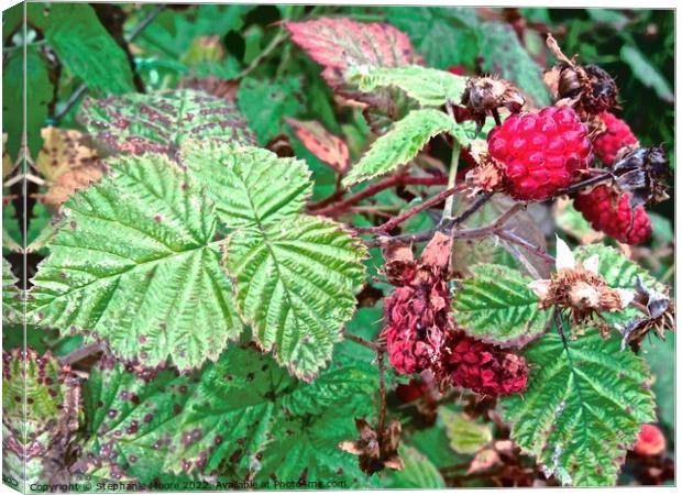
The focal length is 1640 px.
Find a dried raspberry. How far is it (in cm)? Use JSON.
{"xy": [417, 306], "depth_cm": 29.9}
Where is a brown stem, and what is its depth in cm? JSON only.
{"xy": [377, 189], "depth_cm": 34.3}
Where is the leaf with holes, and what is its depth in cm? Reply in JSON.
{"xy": [223, 418], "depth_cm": 33.1}
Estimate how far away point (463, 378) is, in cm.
32.3
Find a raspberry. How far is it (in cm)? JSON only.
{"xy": [540, 151], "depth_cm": 30.7}
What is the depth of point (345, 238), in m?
0.318
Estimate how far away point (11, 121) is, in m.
0.333
